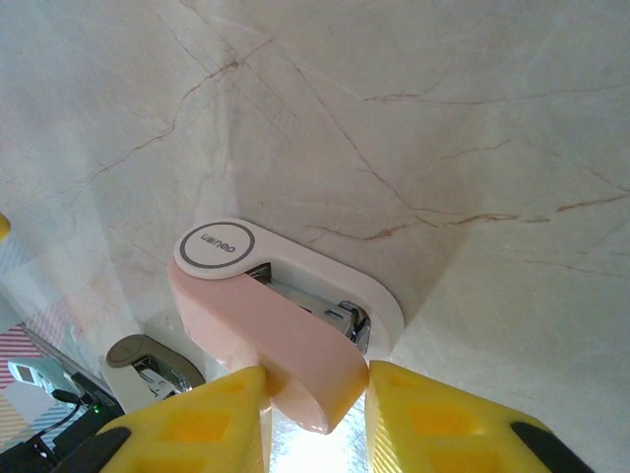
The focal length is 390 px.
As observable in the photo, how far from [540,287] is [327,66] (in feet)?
0.201

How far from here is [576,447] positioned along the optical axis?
91 mm

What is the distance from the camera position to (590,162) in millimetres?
60

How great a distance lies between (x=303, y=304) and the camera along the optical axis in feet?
0.328

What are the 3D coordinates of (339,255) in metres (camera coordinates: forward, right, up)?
(0.105, 0.008, -0.005)

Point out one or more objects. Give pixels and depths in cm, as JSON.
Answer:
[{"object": "stapler", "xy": [266, 326], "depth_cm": 8.7}]

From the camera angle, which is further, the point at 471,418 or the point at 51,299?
the point at 51,299

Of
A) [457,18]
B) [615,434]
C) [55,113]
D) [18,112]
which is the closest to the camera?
[457,18]

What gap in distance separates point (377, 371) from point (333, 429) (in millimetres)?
15

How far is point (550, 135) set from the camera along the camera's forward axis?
0.062m

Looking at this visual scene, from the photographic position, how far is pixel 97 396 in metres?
0.481

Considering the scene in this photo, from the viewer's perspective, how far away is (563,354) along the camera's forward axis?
0.263ft

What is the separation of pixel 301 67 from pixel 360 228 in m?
0.039

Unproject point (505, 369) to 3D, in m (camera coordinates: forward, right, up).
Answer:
(0.091, 0.046, -0.031)

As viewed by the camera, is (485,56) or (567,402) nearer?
(485,56)

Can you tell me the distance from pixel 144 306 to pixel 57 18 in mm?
148

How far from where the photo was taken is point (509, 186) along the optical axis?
6.9 cm

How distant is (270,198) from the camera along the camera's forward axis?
0.109 meters
